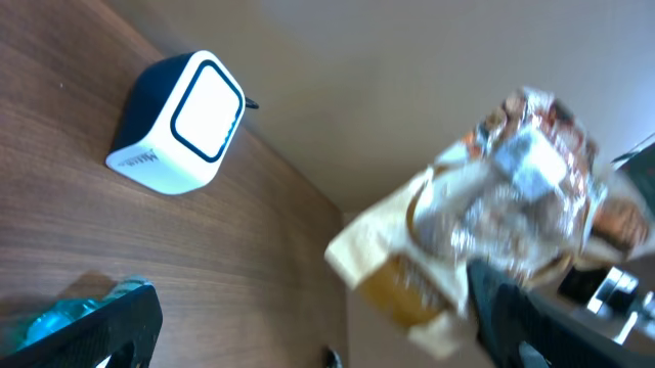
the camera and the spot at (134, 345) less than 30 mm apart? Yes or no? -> No.
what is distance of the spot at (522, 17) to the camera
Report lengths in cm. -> About 37.5 cm.
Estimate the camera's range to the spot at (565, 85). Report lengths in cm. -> About 49.2 cm.
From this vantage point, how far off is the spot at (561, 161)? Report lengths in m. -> About 0.273 m.
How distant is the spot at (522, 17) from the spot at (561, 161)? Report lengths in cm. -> About 20.2 cm.
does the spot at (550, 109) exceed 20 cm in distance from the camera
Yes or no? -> Yes.
